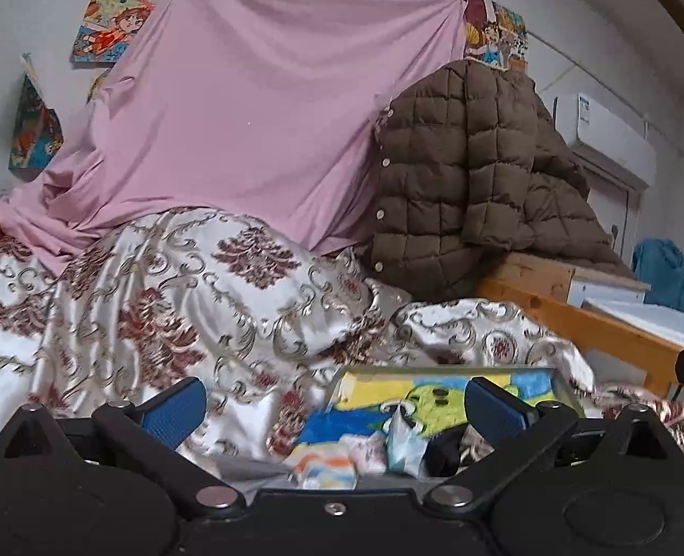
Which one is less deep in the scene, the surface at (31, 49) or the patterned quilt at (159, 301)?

The patterned quilt at (159, 301).

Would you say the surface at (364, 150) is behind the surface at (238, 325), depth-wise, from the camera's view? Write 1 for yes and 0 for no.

1

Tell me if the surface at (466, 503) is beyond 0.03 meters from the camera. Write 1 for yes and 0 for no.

1

